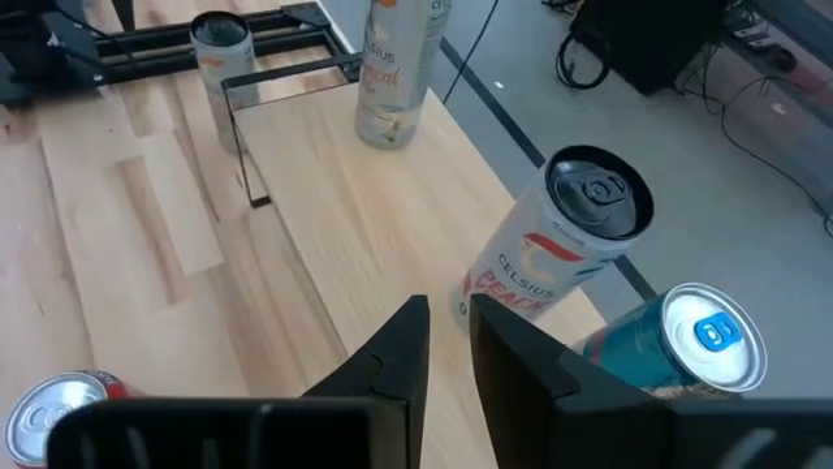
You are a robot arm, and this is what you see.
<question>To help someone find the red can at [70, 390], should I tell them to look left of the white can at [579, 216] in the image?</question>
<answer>yes</answer>
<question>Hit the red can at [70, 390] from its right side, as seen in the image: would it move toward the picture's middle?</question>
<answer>no</answer>
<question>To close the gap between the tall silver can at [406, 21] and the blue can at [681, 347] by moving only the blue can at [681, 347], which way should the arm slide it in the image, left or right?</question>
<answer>left</answer>
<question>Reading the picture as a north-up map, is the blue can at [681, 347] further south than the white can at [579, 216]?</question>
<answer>yes</answer>
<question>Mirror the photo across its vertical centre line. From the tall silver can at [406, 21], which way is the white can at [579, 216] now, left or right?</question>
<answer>left</answer>
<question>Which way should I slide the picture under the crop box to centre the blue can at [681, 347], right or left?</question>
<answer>left</answer>
